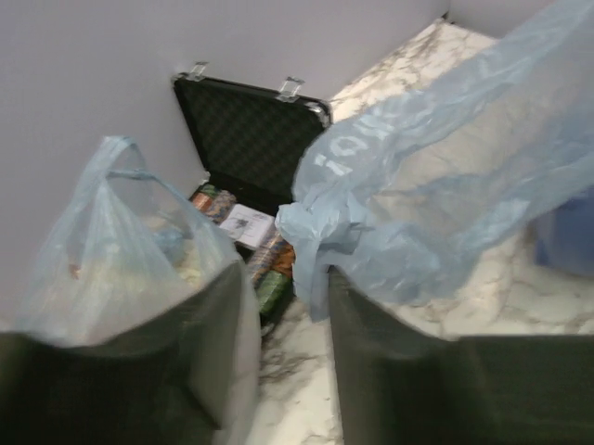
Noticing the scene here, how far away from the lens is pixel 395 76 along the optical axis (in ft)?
2.686

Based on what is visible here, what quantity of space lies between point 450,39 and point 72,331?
36.46 inches

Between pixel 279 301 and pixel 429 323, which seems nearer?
pixel 429 323

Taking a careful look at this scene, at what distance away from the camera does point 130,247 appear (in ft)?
0.995

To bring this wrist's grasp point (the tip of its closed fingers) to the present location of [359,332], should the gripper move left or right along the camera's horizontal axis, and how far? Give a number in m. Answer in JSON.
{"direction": "right", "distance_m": 0.020}

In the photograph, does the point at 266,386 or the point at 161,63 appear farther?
the point at 161,63

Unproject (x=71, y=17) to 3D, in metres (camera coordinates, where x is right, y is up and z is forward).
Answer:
(-0.303, 0.280, 0.479)

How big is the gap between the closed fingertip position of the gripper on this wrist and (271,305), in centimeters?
41.9

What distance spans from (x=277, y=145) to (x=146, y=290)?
332mm

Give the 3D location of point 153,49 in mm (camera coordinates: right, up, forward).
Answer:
(-228, 277, 562)

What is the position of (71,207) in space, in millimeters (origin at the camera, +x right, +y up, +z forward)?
(-269, 23, 424)

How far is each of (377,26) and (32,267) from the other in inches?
33.37

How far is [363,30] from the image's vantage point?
2.579ft

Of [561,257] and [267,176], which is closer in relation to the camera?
[561,257]

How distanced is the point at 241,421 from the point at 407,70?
769 mm

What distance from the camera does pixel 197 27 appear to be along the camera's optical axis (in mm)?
582

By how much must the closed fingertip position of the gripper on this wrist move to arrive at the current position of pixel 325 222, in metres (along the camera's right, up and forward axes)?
(0.017, 0.020, 0.006)

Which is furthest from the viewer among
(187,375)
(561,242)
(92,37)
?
(92,37)

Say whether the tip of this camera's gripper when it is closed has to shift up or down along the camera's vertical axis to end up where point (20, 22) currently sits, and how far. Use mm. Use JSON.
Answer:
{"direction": "up", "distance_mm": 276}

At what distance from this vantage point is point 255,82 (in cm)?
70.3

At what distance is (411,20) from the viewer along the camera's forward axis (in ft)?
2.801

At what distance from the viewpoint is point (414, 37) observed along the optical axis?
87.6cm

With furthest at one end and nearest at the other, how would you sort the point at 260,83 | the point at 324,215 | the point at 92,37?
1. the point at 260,83
2. the point at 92,37
3. the point at 324,215

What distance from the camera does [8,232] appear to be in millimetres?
586

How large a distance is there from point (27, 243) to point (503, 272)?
2.526ft

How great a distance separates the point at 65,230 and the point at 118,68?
27.7 centimetres

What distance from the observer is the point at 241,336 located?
0.400m
